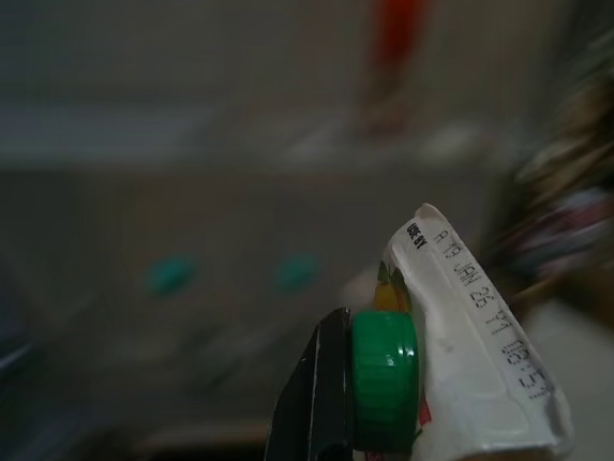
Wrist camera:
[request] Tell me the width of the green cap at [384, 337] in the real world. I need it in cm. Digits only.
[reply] 1.2
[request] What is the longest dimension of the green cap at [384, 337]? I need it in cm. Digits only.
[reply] 2.6
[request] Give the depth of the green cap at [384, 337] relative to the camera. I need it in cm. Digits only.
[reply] 8.5
